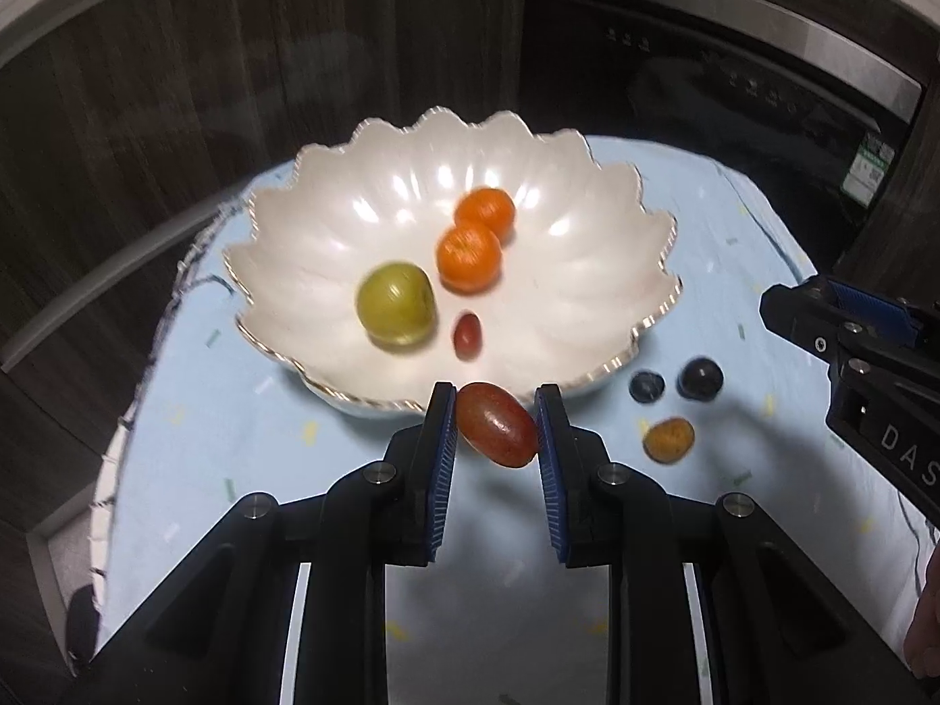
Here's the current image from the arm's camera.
<question>With fake shallow focus locked on the nearest part of the scene, which of the small red tomato at 494,423 or the blueberry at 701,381 would look softer?</question>
<answer>the blueberry</answer>
<question>Suppose the camera faces due south. Is the blueberry on the east or west side of the small red tomato at 494,423?</question>
<answer>west</answer>
<question>In a depth image where larger numbers mean farther from the camera, which would have the larger value, the blueberry or the small red tomato at 494,423?</question>
<answer>the blueberry</answer>
<question>Ranked by vertical place in the image, with rank 1 nearest the top edge, which of the small red tomato at 494,423 or the green fruit at 397,308 has the lower-numbered rank?</question>
<answer>the green fruit</answer>
<question>A vertical line sweeps across the photo from right to left. Which does it reach last, the small red tomato at 494,423 or the blueberry?</question>
<answer>the small red tomato</answer>
